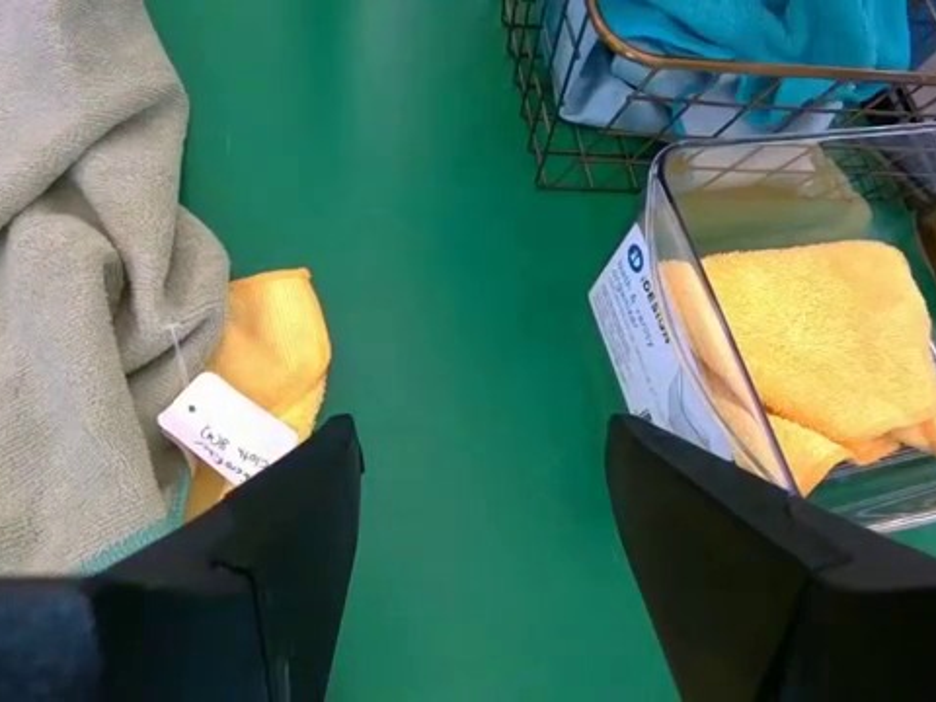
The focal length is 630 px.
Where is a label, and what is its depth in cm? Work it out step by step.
Pixel: (213, 420)
Edge pixels: (205, 461), (249, 399)
Apparent size = √((249 − 205)² + (461 − 399)²) = 76 px
Physical size ≈ 2.8 cm
Distance = focal length × physical size ÷ apparent size = 630 × 2.8 ÷ 76 = 23.2 cm
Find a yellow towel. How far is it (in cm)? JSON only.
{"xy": [273, 353], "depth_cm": 27.4}
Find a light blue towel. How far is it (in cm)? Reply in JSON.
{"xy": [823, 32], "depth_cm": 32.3}
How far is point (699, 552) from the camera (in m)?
0.077
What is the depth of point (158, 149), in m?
0.283
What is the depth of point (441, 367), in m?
0.312
